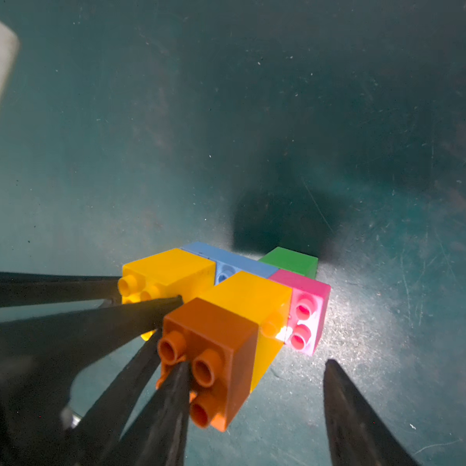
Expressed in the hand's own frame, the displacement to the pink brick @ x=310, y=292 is 0.029 metres right, 0.008 metres up and 0.037 metres forward.
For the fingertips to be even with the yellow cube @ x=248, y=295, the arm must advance 0.030 metres.
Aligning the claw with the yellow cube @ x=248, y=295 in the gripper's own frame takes 0.001 metres left and 0.011 metres up.
